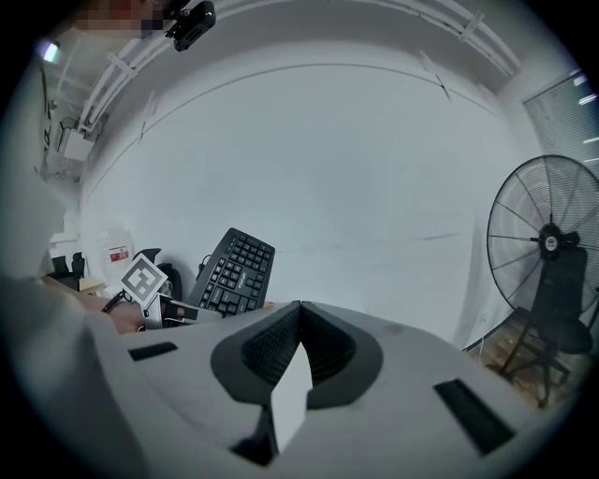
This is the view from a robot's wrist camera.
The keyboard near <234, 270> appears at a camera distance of 29.9 centimetres.
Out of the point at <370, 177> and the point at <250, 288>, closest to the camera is the point at <250, 288>.
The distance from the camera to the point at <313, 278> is 62.8 centimetres.
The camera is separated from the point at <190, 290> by 68.5 centimetres.
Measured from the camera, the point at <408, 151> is 54.0 centimetres away.
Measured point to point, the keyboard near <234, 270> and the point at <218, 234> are 44.1 centimetres apart.
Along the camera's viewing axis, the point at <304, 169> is 59.2 centimetres out.
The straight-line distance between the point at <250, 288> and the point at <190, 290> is 70.4 centimetres.
